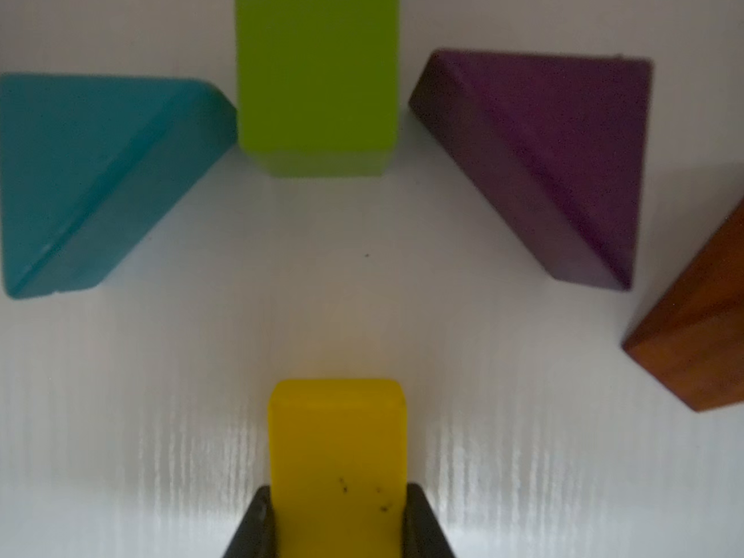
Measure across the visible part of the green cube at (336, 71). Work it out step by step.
Actual span ≈ 3.1 cm
Edges: (236, 71), (398, 71)
Span in pixels = 398 - 236 = 162 px
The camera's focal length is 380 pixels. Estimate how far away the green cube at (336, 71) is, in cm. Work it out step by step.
Depth = focal length × actual span / span in pixels = 380 × 3.1 / 162 = 7.3 cm
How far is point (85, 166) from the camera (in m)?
0.08
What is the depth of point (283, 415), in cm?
8.3
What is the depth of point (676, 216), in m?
0.10
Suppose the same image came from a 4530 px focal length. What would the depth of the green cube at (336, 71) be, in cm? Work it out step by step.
Depth = focal length × actual span / span in pixels = 4530 × 3.1 / 162 = 86.7 cm
